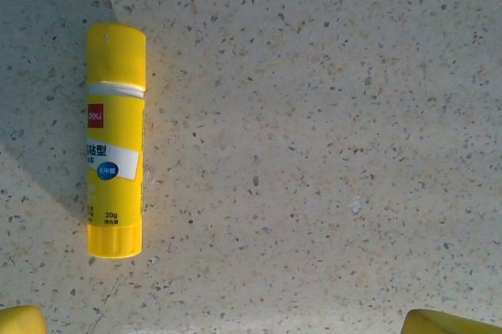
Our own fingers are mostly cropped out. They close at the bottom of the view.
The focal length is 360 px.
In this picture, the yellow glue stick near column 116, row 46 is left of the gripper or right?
left

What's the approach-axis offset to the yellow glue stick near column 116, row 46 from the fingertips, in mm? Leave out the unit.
91

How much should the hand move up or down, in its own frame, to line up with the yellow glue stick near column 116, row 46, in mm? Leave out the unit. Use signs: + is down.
-62

